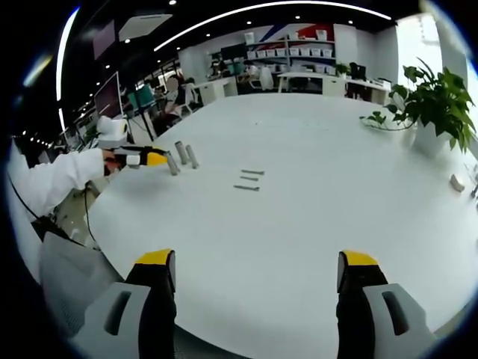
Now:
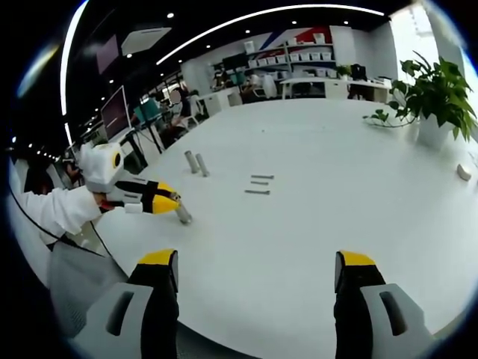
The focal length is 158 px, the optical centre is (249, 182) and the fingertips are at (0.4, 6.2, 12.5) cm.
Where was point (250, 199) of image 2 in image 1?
[240, 194]
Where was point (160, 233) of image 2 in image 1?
[150, 227]
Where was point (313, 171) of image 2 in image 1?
[305, 169]
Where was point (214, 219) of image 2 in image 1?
[203, 213]
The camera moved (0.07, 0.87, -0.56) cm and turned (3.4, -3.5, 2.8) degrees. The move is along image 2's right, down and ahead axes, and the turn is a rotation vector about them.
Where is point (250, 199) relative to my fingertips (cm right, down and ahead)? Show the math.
Match in image 1: (240, 194)
Lens distortion: small
Without the rotation = (240, 194) rotated by (-3.4, 3.5, -2.8) degrees = (250, 204)
Parallax in y = 204 - 199 = 5 px, too small to triangulate
Depth by eye ~ 30.3 cm
Right of the camera = (x - centre x) * depth / focal length = (250 - 249) * 30.3 / 158 = 0.2 cm
Down from the camera = (y - centre y) * depth / focal length = (199 - 182) * 30.3 / 158 = 3.3 cm
From the fingertips = (right, down, depth) - fingertips = (0.2, 3.3, 30.3) - (0.4, 6.2, 12.5) = (-0.2, -2.9, 17.8) cm
Between the fingers? no
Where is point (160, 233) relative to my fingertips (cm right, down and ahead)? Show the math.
Match in image 1: (150, 227)
Lens distortion: too large to triangulate
Depth by eye ~ 27.8 cm
Right of the camera ~ -18.5 cm
Down from the camera ~ 10.6 cm
From the fingertips = (right, down, depth) - fingertips = (-18.5, 10.6, 27.8) - (0.4, 6.2, 12.5) = (-18.9, 4.4, 15.3) cm
Between the fingers? no
